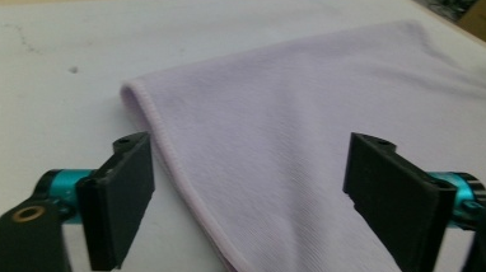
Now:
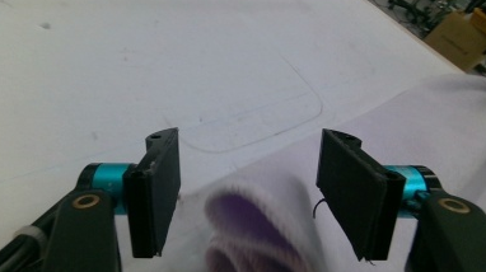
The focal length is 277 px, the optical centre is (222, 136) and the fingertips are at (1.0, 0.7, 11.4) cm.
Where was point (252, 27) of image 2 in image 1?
[280, 42]
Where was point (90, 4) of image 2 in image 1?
[115, 39]
